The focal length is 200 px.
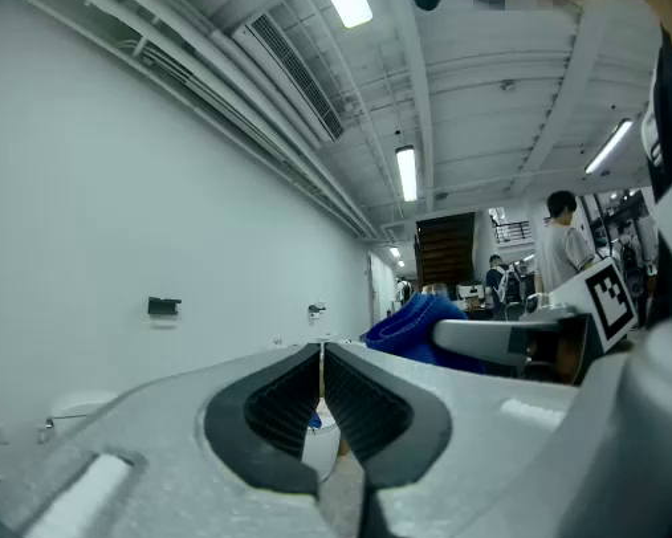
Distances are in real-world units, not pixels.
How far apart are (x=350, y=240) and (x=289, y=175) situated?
223.9cm

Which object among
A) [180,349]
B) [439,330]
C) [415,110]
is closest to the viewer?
[439,330]

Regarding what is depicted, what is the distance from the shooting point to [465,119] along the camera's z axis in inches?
64.88

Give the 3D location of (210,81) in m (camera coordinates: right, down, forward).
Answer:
(-0.859, -1.270, 0.864)

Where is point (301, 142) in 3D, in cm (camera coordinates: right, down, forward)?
(-31.4, -117.7, 162.2)

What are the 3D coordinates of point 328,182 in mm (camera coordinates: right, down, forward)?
(-100, -1163, 2514)

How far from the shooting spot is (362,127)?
186.3cm

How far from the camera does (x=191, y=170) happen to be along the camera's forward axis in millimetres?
1145

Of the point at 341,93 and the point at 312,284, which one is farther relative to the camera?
the point at 312,284

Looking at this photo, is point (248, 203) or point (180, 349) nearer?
point (180, 349)

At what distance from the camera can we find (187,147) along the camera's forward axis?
1095 millimetres

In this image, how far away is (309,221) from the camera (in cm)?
268.2

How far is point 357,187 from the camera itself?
3.053 m

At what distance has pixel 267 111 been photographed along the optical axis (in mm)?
1225

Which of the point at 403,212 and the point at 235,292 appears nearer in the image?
the point at 235,292

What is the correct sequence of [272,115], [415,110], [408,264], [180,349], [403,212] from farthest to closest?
[408,264]
[403,212]
[415,110]
[272,115]
[180,349]

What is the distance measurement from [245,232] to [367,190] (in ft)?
7.339

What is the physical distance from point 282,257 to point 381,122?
181.5cm

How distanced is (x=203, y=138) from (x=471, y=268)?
18.590ft

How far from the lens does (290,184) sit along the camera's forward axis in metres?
2.331

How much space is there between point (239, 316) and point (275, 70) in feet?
6.263

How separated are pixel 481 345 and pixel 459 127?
2.682m

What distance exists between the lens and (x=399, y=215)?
397.1cm
